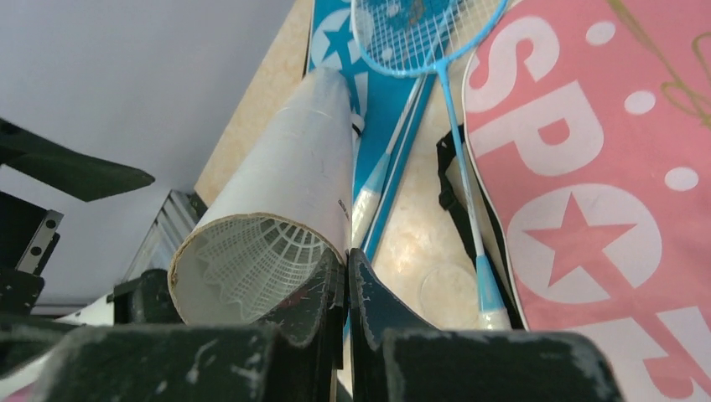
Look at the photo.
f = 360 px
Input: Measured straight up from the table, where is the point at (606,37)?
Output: Approximately 1.1in.
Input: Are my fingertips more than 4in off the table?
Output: Yep.
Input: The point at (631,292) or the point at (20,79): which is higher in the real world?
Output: The point at (20,79).
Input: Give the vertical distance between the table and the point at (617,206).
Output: Approximately 1.2in.
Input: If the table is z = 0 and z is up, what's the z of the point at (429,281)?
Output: Approximately 0.0in.
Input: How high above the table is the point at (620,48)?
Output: Approximately 1.1in.
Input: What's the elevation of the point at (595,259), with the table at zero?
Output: Approximately 1.1in.
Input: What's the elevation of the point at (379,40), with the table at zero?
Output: Approximately 1.0in.
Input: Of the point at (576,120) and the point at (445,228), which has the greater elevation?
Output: The point at (576,120).
